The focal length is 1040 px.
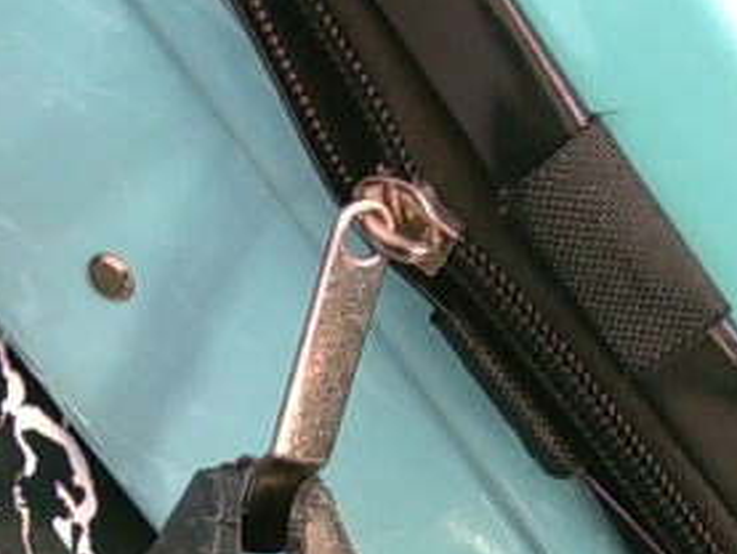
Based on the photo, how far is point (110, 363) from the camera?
0.208 metres

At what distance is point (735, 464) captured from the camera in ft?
0.520

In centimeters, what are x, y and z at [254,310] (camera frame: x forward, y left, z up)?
(18.9, 2.1, -0.6)

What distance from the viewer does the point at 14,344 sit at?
0.711ft

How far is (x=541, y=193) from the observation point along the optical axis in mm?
147

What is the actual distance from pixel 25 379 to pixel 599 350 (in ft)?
0.409

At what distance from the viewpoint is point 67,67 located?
0.178m

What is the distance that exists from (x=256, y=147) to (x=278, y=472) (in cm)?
6.0

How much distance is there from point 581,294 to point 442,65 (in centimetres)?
3.7

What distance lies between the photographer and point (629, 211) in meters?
0.145

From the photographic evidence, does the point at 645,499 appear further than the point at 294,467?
Yes

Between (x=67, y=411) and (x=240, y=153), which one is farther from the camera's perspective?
(x=67, y=411)

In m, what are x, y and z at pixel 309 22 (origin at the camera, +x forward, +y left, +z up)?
(0.148, 0.008, 0.035)

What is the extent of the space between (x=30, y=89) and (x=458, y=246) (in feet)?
0.276

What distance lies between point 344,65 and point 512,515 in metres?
0.084

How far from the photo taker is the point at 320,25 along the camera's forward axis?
0.483 feet

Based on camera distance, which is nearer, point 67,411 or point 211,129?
point 211,129

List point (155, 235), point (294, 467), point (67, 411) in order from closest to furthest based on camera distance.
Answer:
point (294, 467), point (155, 235), point (67, 411)

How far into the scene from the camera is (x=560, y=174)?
0.145 meters

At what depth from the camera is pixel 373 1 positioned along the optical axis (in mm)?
145

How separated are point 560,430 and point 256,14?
0.257ft

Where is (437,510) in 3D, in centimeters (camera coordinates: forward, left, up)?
(18.8, -1.2, -4.3)

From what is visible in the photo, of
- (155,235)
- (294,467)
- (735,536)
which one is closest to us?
(294,467)
